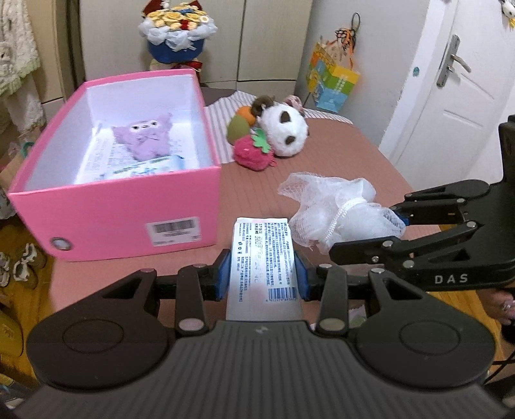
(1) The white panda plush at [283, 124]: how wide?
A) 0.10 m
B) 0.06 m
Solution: B)
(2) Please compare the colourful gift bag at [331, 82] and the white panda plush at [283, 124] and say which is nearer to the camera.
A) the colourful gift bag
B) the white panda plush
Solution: B)
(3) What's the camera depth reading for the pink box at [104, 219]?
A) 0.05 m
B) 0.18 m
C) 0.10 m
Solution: B)
